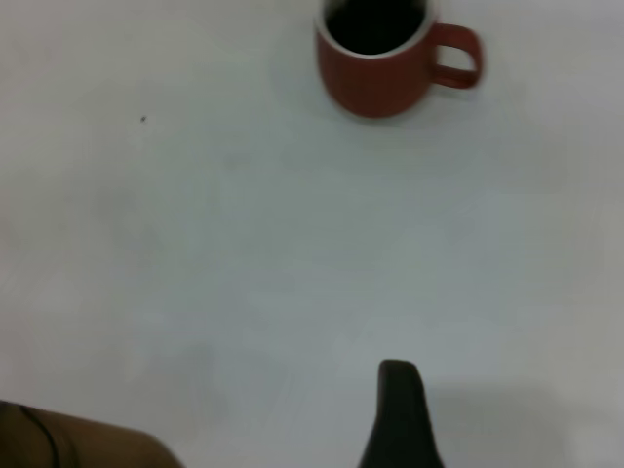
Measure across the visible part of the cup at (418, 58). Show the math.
Actual span ~ 12.1 cm
Edges: (317, 58), (483, 58)
Apparent span = 483 - 317 = 166 px
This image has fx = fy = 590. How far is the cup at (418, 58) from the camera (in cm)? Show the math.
Distance from the camera = focal length * actual span / apparent span = 590 * 12.1 / 166 = 43.0 cm
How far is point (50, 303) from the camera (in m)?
0.463
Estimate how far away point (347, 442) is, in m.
0.413
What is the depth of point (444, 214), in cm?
44.8
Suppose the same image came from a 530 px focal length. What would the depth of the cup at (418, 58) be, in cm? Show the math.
Distance from the camera = focal length * actual span / apparent span = 530 * 12.1 / 166 = 38.6 cm
